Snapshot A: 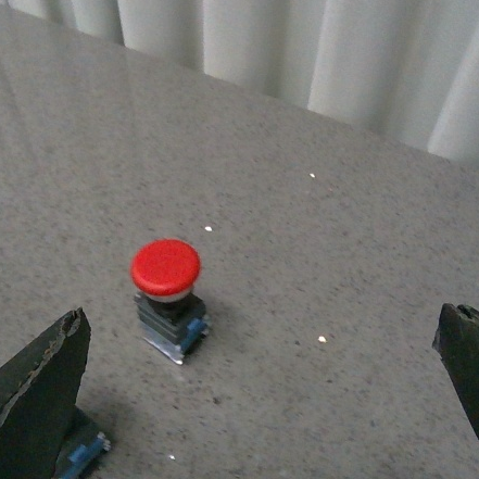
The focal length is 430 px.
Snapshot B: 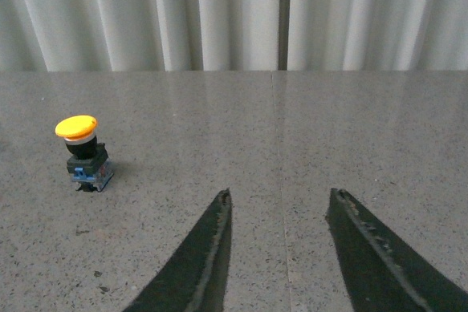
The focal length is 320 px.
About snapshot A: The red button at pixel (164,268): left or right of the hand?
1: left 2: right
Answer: 1
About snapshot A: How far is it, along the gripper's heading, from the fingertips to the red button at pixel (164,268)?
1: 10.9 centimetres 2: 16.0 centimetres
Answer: 1
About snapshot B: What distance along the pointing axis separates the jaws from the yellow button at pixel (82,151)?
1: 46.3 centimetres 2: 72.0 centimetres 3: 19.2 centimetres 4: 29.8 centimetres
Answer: 3
